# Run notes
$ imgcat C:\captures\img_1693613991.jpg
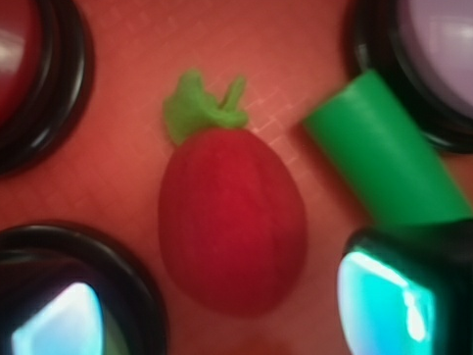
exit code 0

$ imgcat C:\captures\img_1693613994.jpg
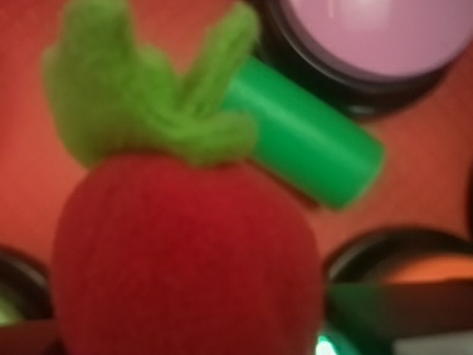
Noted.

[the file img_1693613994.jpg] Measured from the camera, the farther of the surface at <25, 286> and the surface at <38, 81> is the surface at <38, 81>.
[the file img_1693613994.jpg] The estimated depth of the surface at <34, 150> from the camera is 15 cm.
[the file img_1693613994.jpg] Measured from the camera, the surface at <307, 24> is 13 cm away.
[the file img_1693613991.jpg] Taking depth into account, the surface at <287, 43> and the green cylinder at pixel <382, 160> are 6 cm apart.
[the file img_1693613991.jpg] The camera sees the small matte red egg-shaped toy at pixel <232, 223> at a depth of 8 cm.
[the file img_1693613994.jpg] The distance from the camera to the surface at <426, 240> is 15 cm.
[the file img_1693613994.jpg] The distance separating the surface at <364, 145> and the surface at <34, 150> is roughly 12 cm.
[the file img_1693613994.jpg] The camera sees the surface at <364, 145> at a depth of 14 cm.
